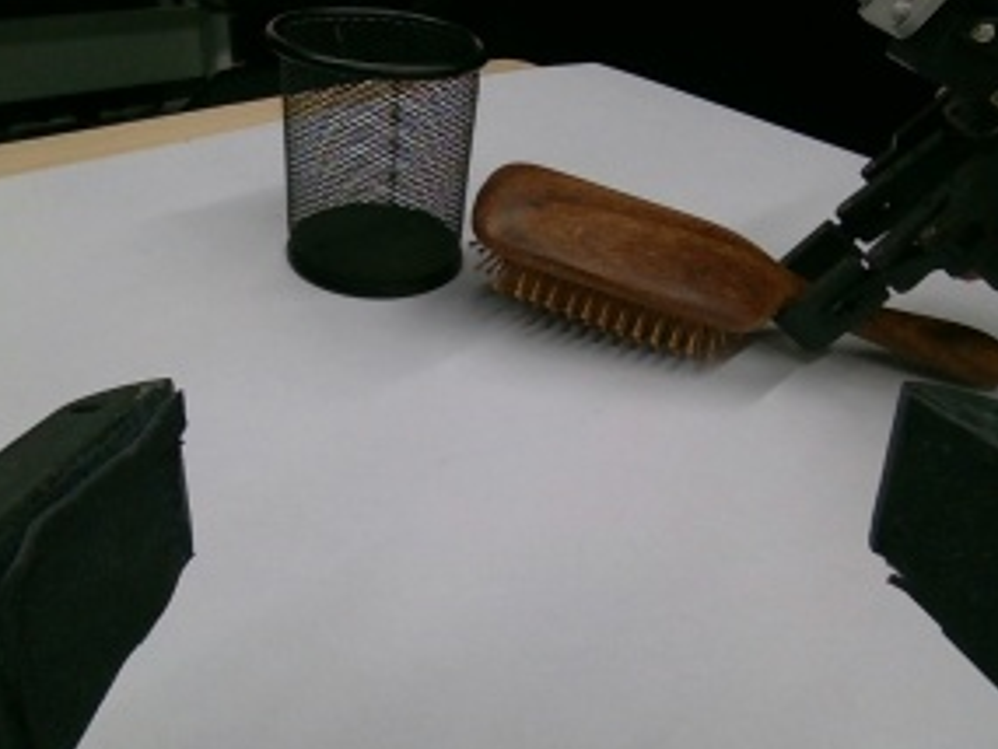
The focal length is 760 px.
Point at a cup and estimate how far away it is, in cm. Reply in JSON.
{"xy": [376, 68], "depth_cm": 27.4}
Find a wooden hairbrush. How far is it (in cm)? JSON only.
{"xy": [604, 257], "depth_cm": 30.4}
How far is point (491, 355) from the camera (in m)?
0.315
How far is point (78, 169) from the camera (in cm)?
40.9
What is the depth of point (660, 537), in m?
0.247
